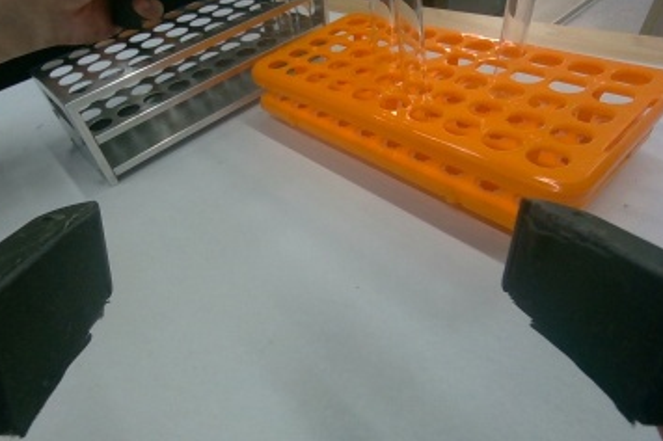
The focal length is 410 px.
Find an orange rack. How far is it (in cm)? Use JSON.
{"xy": [522, 121], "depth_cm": 21.9}
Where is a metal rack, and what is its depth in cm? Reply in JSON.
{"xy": [155, 84], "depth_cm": 33.4}
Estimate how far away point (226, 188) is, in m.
0.29
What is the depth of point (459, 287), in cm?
20.4
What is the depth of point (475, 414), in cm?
16.2
